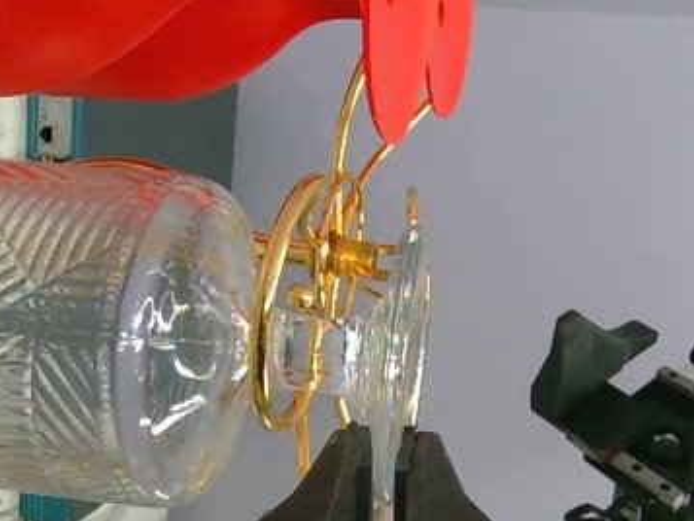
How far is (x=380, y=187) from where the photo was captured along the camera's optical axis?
2.910 ft

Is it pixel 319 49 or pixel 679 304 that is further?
pixel 319 49

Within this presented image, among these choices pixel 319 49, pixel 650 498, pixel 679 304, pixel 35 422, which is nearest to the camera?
pixel 35 422

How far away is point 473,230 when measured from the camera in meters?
0.85

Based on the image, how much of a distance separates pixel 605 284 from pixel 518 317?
0.334ft

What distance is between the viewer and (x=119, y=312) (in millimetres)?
130

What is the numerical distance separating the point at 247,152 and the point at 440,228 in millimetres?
243

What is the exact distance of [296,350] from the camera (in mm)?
151

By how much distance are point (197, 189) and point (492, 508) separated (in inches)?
29.90

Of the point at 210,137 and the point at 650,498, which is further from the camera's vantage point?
the point at 210,137

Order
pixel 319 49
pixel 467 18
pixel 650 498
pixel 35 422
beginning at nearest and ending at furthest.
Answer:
pixel 35 422, pixel 467 18, pixel 650 498, pixel 319 49

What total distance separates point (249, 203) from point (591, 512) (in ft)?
1.84

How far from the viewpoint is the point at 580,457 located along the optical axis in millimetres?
803

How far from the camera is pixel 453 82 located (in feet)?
1.01

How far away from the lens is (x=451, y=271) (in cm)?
85.9

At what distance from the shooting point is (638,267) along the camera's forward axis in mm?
802

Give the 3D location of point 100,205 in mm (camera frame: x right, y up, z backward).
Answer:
(-44, 9, -143)

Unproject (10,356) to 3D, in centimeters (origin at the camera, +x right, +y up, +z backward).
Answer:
(-5.6, -1.6, -13.1)

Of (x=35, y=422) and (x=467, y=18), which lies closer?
(x=35, y=422)

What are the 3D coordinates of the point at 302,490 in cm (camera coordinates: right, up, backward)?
(-0.6, -3.2, -10.6)

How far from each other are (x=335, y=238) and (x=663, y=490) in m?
0.27

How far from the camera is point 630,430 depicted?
444 millimetres

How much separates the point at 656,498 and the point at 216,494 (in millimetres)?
612
